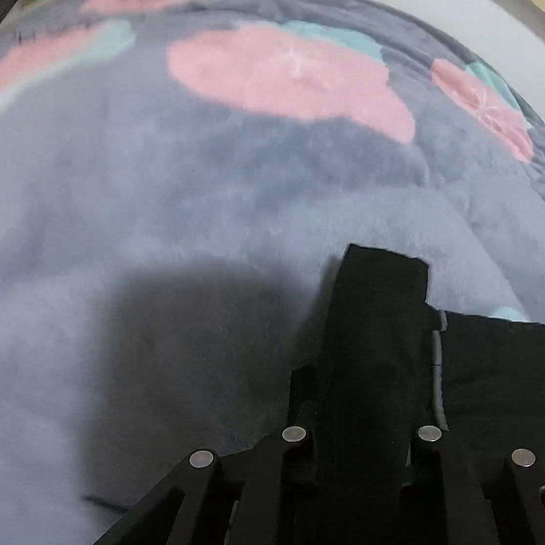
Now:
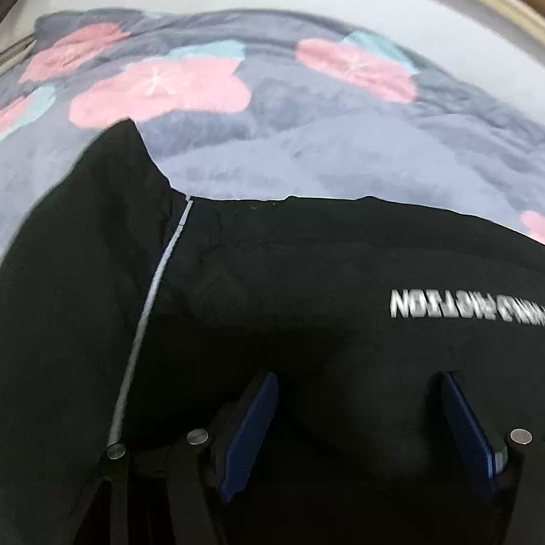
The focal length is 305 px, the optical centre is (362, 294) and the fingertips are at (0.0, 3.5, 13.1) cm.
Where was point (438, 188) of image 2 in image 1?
out of view
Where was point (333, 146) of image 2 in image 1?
[503, 223]
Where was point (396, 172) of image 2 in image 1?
out of view
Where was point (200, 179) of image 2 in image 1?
[402, 242]
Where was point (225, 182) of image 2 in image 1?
[424, 250]
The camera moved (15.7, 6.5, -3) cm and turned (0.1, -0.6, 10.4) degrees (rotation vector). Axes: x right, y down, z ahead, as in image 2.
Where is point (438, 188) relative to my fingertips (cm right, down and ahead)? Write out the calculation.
In image 1: out of view, so can't triangulate
Depth by eye ≈ 32.1 cm
Right of the camera ≈ 8.6 cm
Down from the camera ≈ -12.0 cm
Offset = (right, down, depth) - fingertips = (8.6, -12.0, 32.1) - (0.0, 3.5, 13.1) = (8.6, -15.5, 19.0) cm
Between the fingers? no
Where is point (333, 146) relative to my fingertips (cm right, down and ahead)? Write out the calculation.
In image 1: (503, 223)
Lens distortion: too large to triangulate
Depth by eye ≈ 30.4 cm
Right of the camera ≈ -3.1 cm
Down from the camera ≈ -16.2 cm
Offset = (right, down, depth) - fingertips = (-3.1, -16.2, 30.4) - (0.0, 3.5, 13.1) = (-3.1, -19.7, 17.3) cm
Between the fingers? no
